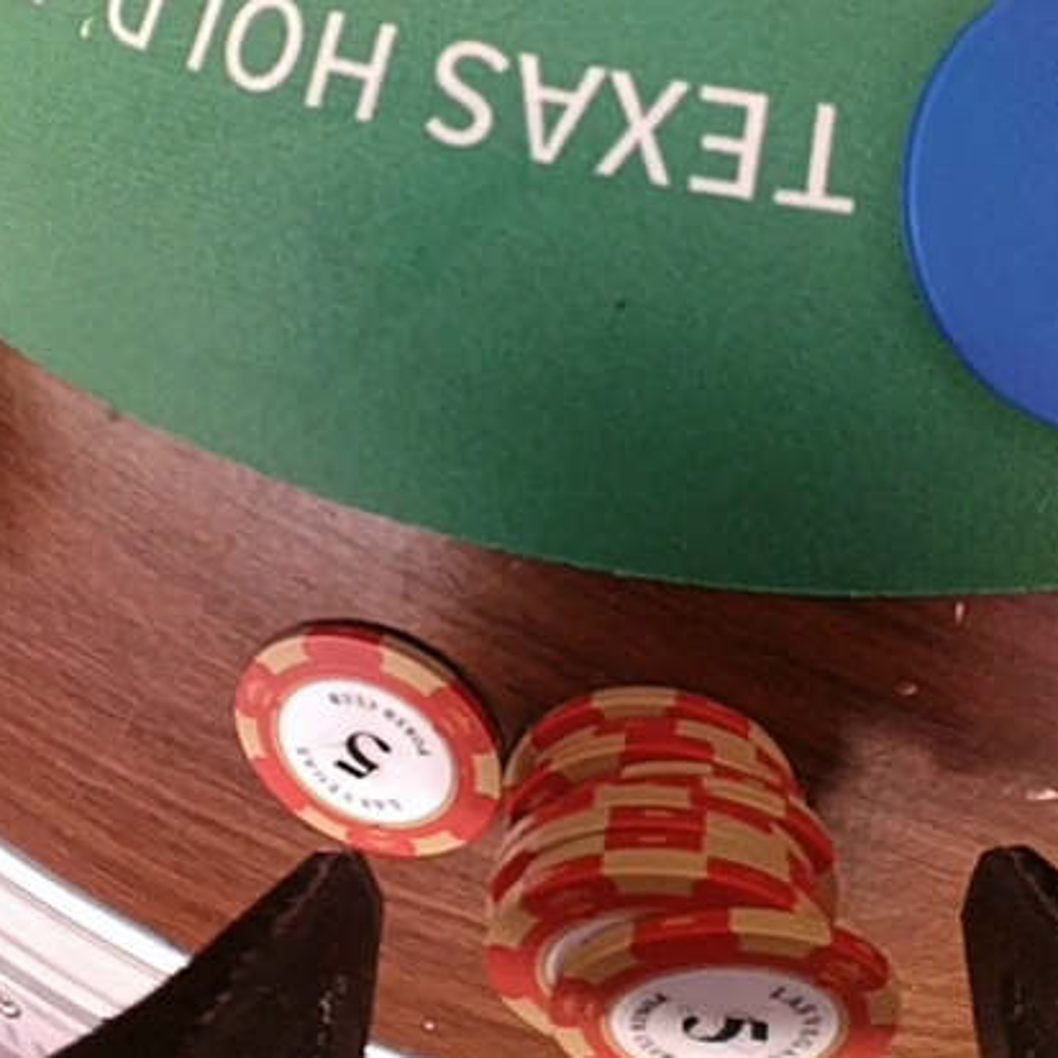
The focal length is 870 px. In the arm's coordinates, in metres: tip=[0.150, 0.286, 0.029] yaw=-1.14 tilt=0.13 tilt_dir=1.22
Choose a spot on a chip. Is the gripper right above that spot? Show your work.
Chip: at (365, 731)
Spot straight below the gripper: (672, 910)
Error right in the image ~ -0.043 m
Error up in the image ~ 0.011 m
Image right, in the arm's axes = (cos(yaw), sin(yaw)) = (cos(-1.14), sin(-1.14)) = (0.418, -0.909)
Image up, in the arm's axes = (-sin(yaw), cos(yaw)) = (0.909, 0.418)
Move = error right * image right + error up * image up = -0.043 * (0.418, -0.909) + 0.011 * (0.909, 0.418) = (-0.008, 0.044) m
Goal = tip + move = (0.150, 0.286) + (-0.008, 0.044) = (0.142, 0.330) m
Distance to move = sqrt((-0.008)**2 + 0.044**2) = 0.045 m
Lined up (within 0.02 m)? 0.045 >= 0.02, so no
